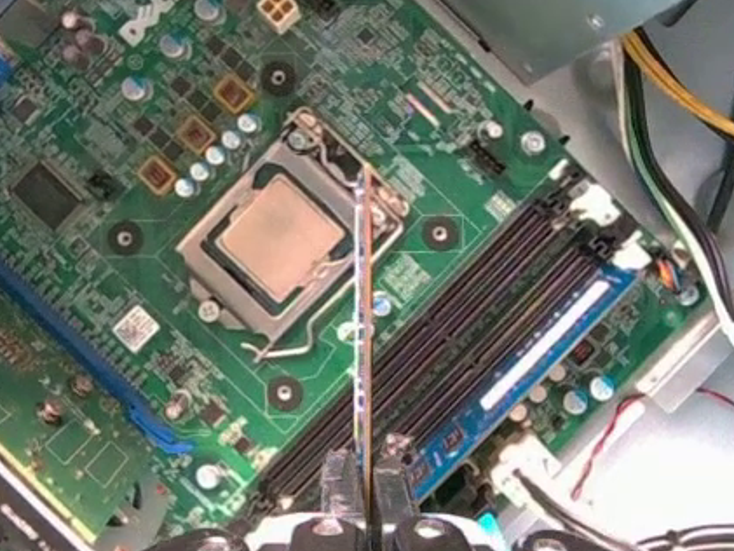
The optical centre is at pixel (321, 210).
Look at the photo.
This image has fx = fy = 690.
Could you estimate the x, y, z coordinates of the CPU socket relative to the camera? I'd like them in millimetres, and the axes are x forward, y right, z up. Answer: [228, -18, -14]
